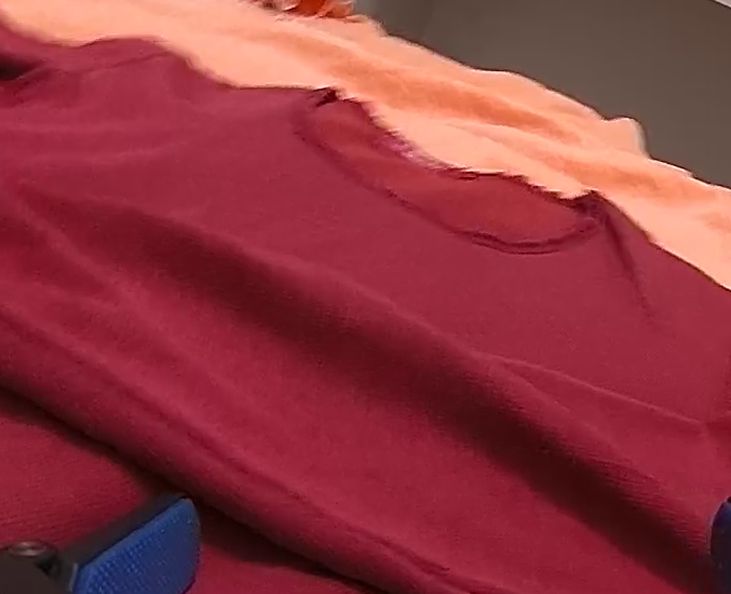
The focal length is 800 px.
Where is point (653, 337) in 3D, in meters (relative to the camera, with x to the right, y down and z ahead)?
(0.117, 0.017, 0.312)

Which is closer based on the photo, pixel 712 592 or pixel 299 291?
pixel 712 592

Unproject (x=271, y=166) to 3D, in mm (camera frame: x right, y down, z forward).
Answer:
(-42, -58, 351)

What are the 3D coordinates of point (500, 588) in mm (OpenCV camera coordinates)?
(29, 64, 167)

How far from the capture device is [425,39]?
7.945 ft

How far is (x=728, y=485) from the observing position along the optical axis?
0.220 metres

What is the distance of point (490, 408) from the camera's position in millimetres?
213

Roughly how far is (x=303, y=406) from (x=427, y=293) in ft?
0.306

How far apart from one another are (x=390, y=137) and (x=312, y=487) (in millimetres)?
294

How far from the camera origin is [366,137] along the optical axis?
1.398ft

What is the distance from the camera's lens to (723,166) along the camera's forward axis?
208.4cm

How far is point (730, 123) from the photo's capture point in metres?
2.044

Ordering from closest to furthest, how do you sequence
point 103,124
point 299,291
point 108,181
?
point 299,291 → point 108,181 → point 103,124

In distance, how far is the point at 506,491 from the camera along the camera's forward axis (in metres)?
0.200

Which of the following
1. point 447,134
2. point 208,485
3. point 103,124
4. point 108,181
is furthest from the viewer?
point 447,134

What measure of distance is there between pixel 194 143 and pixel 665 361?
0.724 ft

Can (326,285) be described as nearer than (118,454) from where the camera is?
No

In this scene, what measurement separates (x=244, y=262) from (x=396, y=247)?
9.4 cm

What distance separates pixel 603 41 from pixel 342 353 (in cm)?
218.9

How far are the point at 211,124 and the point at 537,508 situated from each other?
0.255 m

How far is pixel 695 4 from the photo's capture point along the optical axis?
6.557ft

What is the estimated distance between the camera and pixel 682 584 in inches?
7.23

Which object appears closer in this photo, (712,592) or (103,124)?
(712,592)
